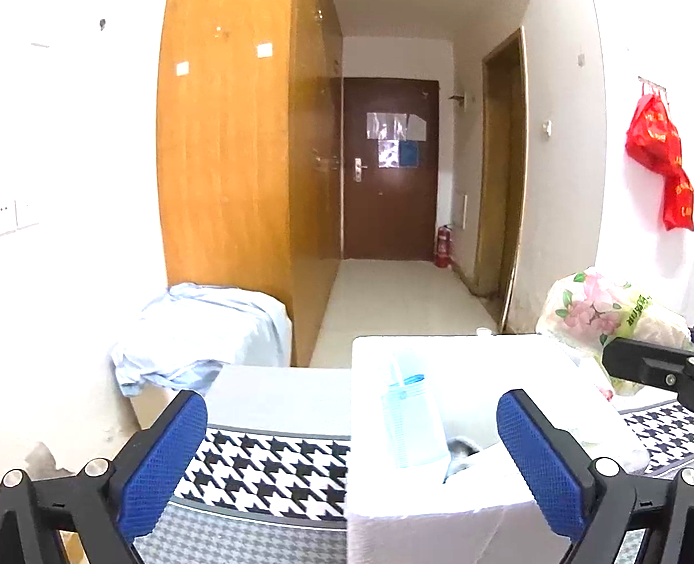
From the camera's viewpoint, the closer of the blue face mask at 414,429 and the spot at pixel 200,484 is the blue face mask at 414,429.
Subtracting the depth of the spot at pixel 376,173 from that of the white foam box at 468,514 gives -3524 millimetres.
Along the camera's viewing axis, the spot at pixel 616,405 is 387 millimetres out.
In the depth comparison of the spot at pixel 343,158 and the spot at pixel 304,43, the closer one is the spot at pixel 304,43.
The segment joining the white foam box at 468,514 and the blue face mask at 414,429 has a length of 134 millimetres.
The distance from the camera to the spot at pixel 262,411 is 432 millimetres.
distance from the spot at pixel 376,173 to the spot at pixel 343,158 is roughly 390 millimetres
